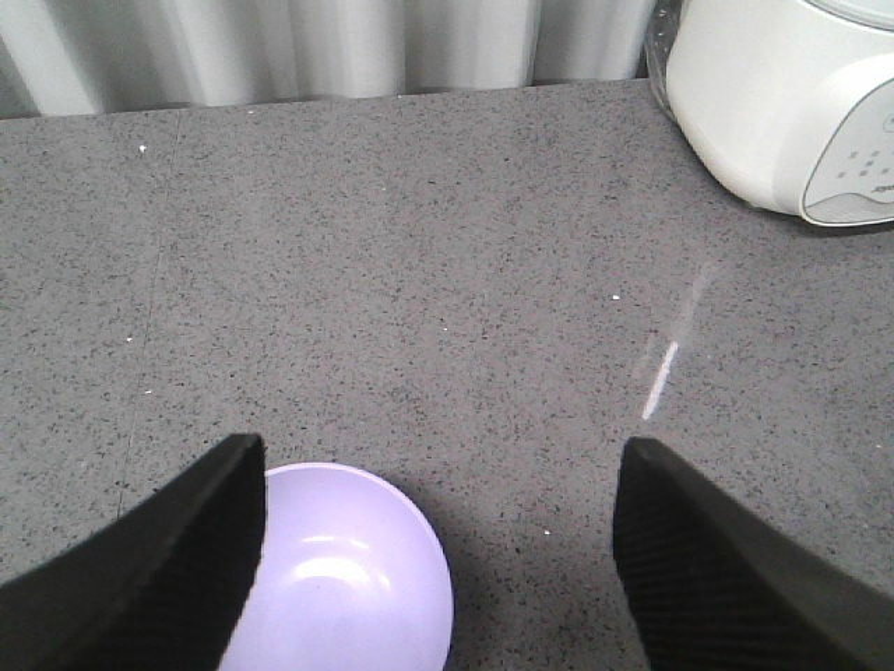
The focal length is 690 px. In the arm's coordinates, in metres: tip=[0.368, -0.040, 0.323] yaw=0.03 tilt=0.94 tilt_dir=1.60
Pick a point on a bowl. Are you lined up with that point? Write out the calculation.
Bowl: pixel (352, 594)
Going straight down, the gripper lands at: (430, 649)
Gap right in the image ≈ -0.039 m
Gap up in the image ≈ 0.029 m
Image right, in the arm's axes = (cos(yaw), sin(yaw)) = (cos(0.03), sin(0.03)) = (1.000, 0.030)
Image up, in the arm's axes = (-sin(yaw), cos(yaw)) = (-0.030, 1.000)
Move = gap right · image right + gap up · image up = -0.039 · (1.000, 0.030) + 0.029 · (-0.030, 1.000) = (-0.040, 0.028) m
Target = tip + move = (0.368, -0.040) + (-0.040, 0.028) = (0.328, -0.012) m
Length of the move = √((-0.040)² + 0.028²) = 0.049 m
Lined up (within 0.02 m)? 0.049 ≥ 0.02, so no
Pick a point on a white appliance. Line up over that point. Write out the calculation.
White appliance: pixel (777, 87)
Going straight down, the gripper lands at: (430, 649)
Gap right in the image ≈ 0.214 m
Gap up in the image ≈ 0.324 m
Image right, in the arm's axes = (cos(yaw), sin(yaw)) = (cos(0.03), sin(0.03)) = (1.000, 0.030)
Image up, in the arm's axes = (-sin(yaw), cos(yaw)) = (-0.030, 1.000)
Move = gap right · image right + gap up · image up = 0.214 · (1.000, 0.030) + 0.324 · (-0.030, 1.000) = (0.204, 0.330) m
Target = tip + move = (0.368, -0.040) + (0.204, 0.330) = (0.572, 0.290) m
Length of the move = √(0.204² + 0.330²) = 0.388 m
Lined up already (within 0.02 m)? 0.388 ≥ 0.02, so no
